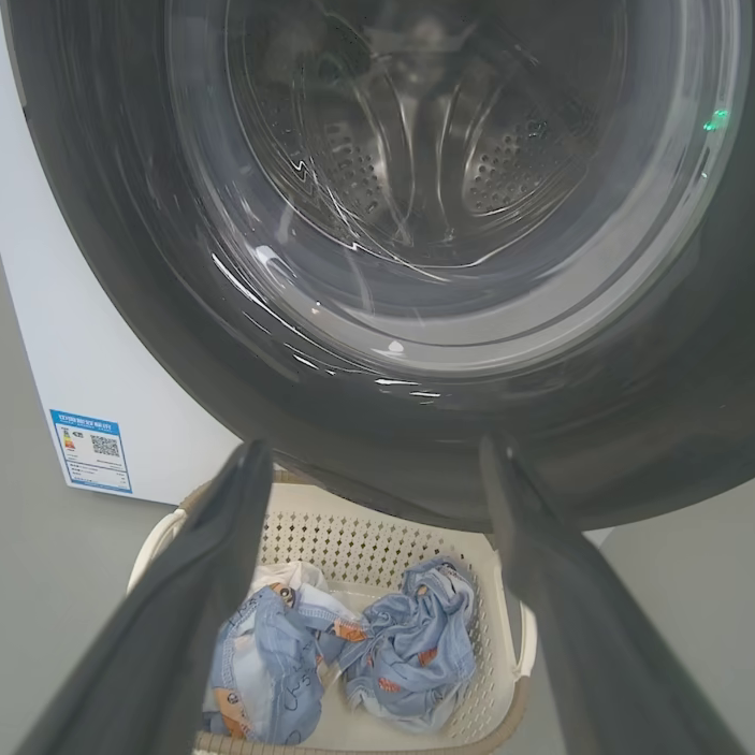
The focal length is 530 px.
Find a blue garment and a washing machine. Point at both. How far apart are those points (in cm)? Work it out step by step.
Blue garment: at (414, 665), depth ≈ 41.8 cm
Washing machine: at (594, 219), depth ≈ 36.7 cm
Gap across the image ≈ 36.1 cm
Depth gap = 41.8 - 36.7 = 5.1 cm
Distance = sqrt(gap across the image^2 + depth gap^2) = sqrt(36.1^2 + 5.1^2) = 36.5 cm
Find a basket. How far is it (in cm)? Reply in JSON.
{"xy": [361, 543], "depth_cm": 53.5}
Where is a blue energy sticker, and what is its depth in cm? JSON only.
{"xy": [88, 436], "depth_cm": 50.6}
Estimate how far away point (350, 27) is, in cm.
33.7
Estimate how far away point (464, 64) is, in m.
0.348
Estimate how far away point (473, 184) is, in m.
0.391
